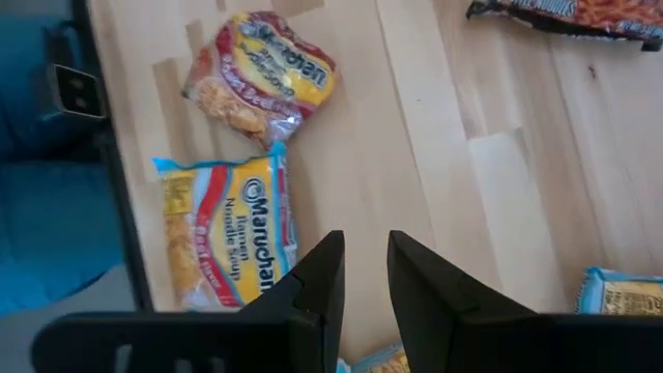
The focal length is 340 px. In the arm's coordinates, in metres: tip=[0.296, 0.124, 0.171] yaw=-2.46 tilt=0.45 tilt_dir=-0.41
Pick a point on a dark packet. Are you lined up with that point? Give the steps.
Dark packet: at (608, 20)
Spot straight below the gripper: (396, 218)
Offset right in the picture ≈ 0.148 m
Offset up in the picture ≈ 0.140 m
Picture right, in the arm's axes = (cos(yaw), sin(yaw)) = (cos(-2.46), sin(-2.46)) = (-0.777, -0.630)
Picture up, in the arm's axes = (-sin(yaw), cos(yaw)) = (0.630, -0.777)
Move = offset right · picture right + offset up · picture up = 0.148 · (-0.777, -0.630) + 0.140 · (0.630, -0.777) = (-0.027, -0.202) m
Goal = tip + move = (0.296, 0.124) + (-0.027, -0.202) = (0.269, -0.078) m
Distance to move = √((-0.027)² + (-0.202)²) = 0.204 m
Lined up (within 0.02 m)? 0.204 ≥ 0.02, so no
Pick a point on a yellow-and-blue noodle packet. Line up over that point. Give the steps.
Yellow-and-blue noodle packet: at (617, 293)
Spot straight below the gripper: (396, 218)
Offset right in the picture ≈ 0.146 m
Offset up in the picture ≈ -0.047 m
Picture right, in the arm's axes = (cos(yaw), sin(yaw)) = (cos(-2.46), sin(-2.46)) = (-0.777, -0.630)
Picture up, in the arm's axes = (-sin(yaw), cos(yaw)) = (0.630, -0.777)
Move = offset right · picture right + offset up · picture up = 0.146 · (-0.777, -0.630) + (-0.047) · (0.630, -0.777) = (-0.143, -0.055) m
Goal = tip + move = (0.296, 0.124) + (-0.143, -0.055) = (0.153, 0.069) m
Distance to move = √((-0.143)² + (-0.055)²) = 0.153 m
Lined up before the move (within 0.02 m)? 0.153 ≥ 0.02, so no
